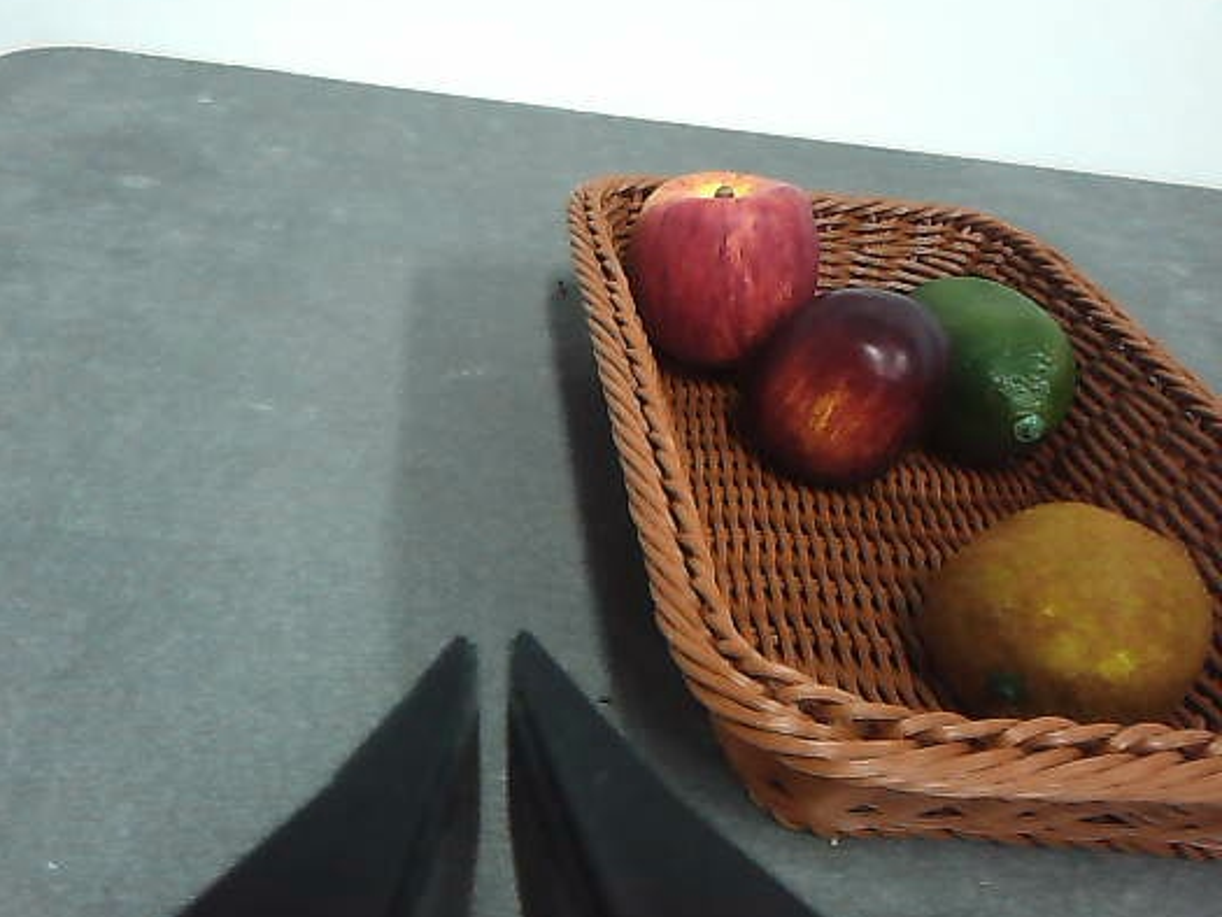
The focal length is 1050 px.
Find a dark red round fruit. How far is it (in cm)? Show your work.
Position in the image: (841, 380)
Edge pixels: (770, 460), (923, 307)
Size in pixels = sqrt((923 - 770)**2 + (460 - 307)**2) = 216 px
Actual size ~ 6.9 cm
Depth = focal length * actual size / size in pixels = 1050 * 6.9 / 216 = 33.5 cm
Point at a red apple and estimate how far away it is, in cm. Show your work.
Position in the image: (722, 266)
Edge pixels: (722, 173), (722, 366)
Size in pixels = 366 - 173 = 193 px
Actual size ~ 7.3 cm
Depth = focal length * actual size / size in pixels = 1050 * 7.3 / 193 = 39.7 cm
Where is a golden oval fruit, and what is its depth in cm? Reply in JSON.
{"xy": [1067, 613], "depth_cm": 25.0}
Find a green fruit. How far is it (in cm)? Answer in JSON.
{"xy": [1002, 366], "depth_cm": 35.0}
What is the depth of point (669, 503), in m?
0.25
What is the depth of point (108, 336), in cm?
40.5
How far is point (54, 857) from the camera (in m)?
0.22
